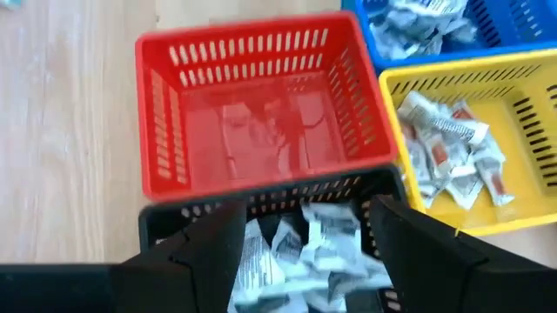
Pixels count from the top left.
Tell me the sideways distance I'd have to cover to line up with the black slotted plastic basket at x=352, y=186.
Answer:
Right 3.9 cm
How far does the camera sit from the black slotted plastic basket at x=352, y=186?
Answer:
19.1 cm
Move the jaws to point at the yellow tray at x=506, y=83: how far each way?
Answer:
Right 17.2 cm, up 3.3 cm
Quick check: fingertips to the yellow tray at x=506, y=83, along the approach axis, how far?
Answer:
13.6 cm
